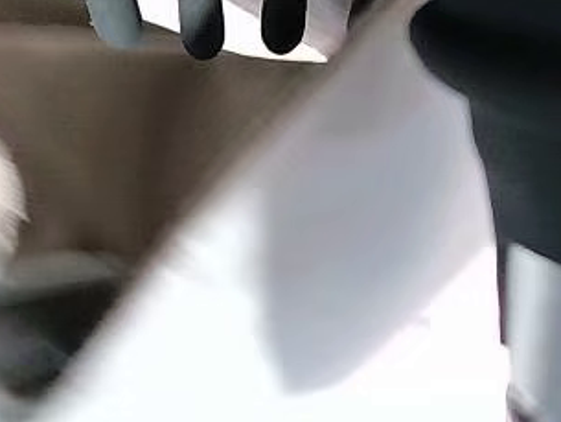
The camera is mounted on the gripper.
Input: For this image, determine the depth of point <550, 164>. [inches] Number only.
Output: 4.4
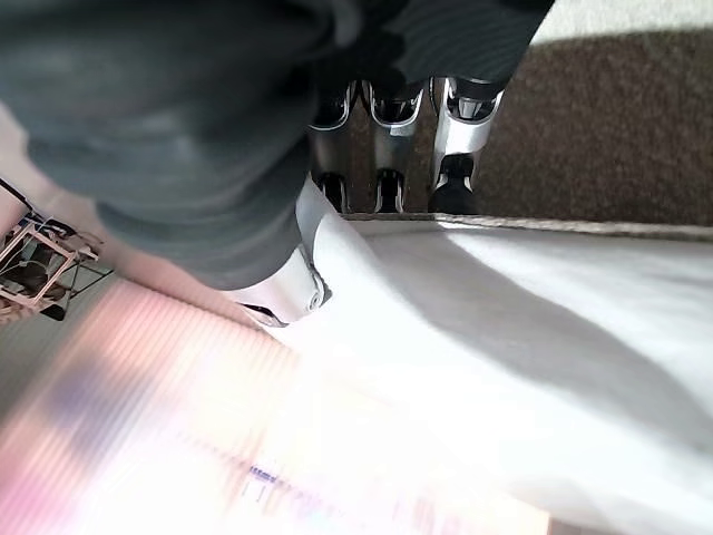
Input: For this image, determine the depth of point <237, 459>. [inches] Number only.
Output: 54.3
